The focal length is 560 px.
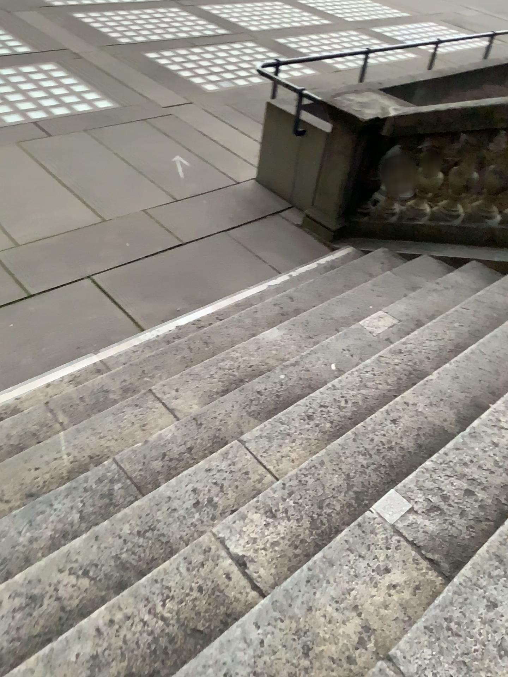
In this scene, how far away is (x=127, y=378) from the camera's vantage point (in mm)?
3090

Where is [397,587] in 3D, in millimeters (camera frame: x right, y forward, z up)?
(412, 1604, -733)

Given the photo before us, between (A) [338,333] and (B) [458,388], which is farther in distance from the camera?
(A) [338,333]

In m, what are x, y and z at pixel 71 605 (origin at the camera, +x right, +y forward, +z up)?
(-0.55, 1.70, -0.84)

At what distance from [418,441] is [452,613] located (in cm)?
88

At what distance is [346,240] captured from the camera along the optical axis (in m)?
4.83

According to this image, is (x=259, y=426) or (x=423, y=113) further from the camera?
(x=423, y=113)

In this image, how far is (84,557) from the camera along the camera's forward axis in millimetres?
1846

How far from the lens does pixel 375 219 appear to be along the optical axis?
4.78 meters

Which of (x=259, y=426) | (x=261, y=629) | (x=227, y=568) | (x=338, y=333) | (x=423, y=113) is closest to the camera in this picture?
(x=261, y=629)

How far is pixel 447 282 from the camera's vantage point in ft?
12.3

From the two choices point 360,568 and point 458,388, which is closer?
point 360,568

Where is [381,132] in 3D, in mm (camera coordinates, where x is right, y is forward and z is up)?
(1001, 4383, 1559)

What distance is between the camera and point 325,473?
207 centimetres

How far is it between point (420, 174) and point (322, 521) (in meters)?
3.25

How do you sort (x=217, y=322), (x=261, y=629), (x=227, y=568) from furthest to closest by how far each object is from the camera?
(x=217, y=322) → (x=227, y=568) → (x=261, y=629)

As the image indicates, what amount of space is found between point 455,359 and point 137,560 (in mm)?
1654

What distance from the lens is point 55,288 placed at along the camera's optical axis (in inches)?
159

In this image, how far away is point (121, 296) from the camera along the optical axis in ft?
13.3

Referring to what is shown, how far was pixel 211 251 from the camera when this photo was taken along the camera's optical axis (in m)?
4.65

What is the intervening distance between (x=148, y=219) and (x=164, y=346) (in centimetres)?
182

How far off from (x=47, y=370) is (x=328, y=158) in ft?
9.29

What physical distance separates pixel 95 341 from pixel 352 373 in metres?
1.76
